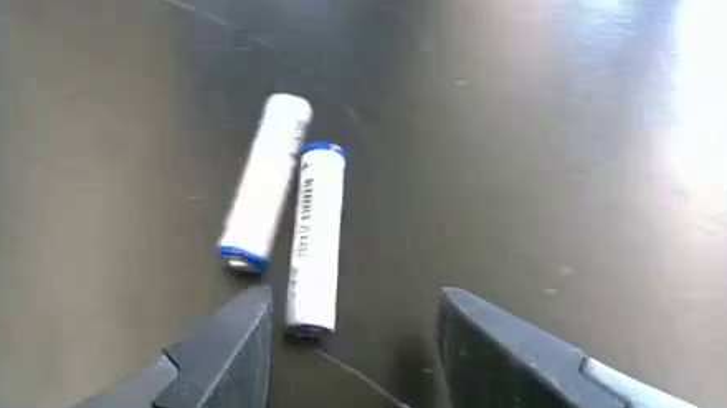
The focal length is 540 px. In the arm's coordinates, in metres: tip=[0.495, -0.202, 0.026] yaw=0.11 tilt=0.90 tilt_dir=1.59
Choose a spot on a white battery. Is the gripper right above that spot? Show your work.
White battery: pixel (251, 223)
Going straight down, the gripper lands at: (350, 323)
Error right in the image ≈ -0.021 m
Error up in the image ≈ 0.017 m
Image right, in the arm's axes = (cos(yaw), sin(yaw)) = (cos(0.11), sin(0.11)) = (0.994, 0.110)
Image up, in the arm's axes = (-sin(yaw), cos(yaw)) = (-0.110, 0.994)
Move = error right * image right + error up * image up = -0.021 * (0.994, 0.110) + 0.017 * (-0.110, 0.994) = (-0.023, 0.015) m
Target = tip + move = (0.495, -0.202) + (-0.023, 0.015) = (0.472, -0.187) m
Length of the move = sqrt((-0.023)^2 + 0.015^2) = 0.027 m
Lined up (within 0.02 m)? 0.027 >= 0.02, so no
